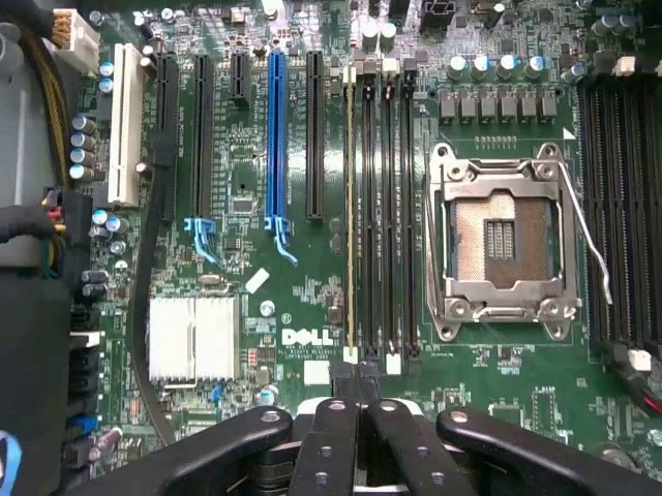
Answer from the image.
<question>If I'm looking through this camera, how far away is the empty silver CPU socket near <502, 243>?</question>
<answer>20.9 cm</answer>
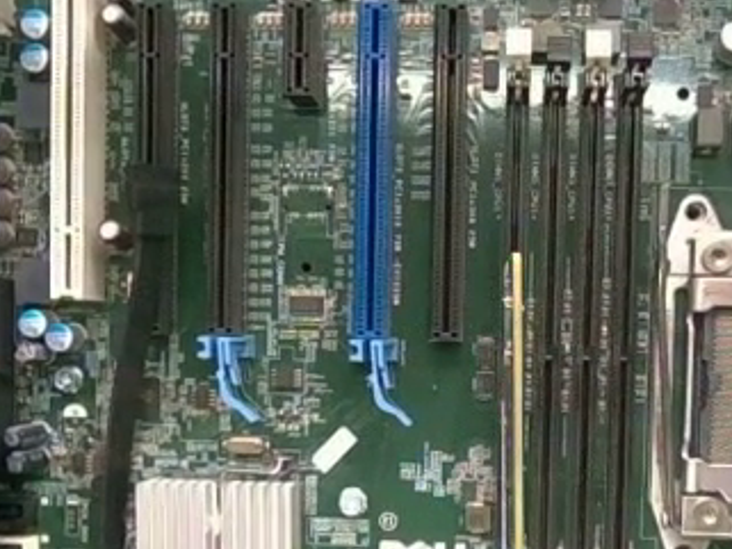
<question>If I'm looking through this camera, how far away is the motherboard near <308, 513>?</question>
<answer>25.1 cm</answer>
